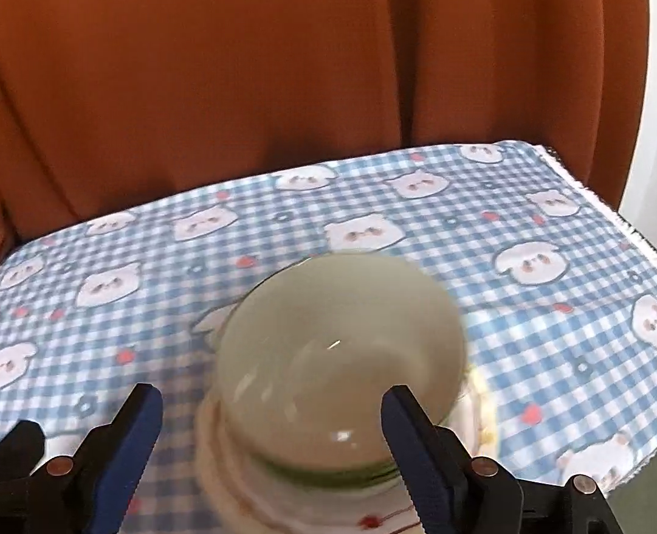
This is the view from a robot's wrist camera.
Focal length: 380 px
Question: How much distance separates the camera from the point at (134, 404)? Give it in millimeters. Leave out the unit.
Answer: 86

Question: How much distance separates the camera from the point at (278, 76)? Give it in millimeters. Leave out the unit.
Answer: 516

Question: How much distance separates the camera from the point at (330, 107)? Give it in millimeters. Leave out the unit.
Answer: 570

Question: How much distance separates the camera from the point at (98, 232)? Give it in millimeters. Leave out the unit.
Answer: 536

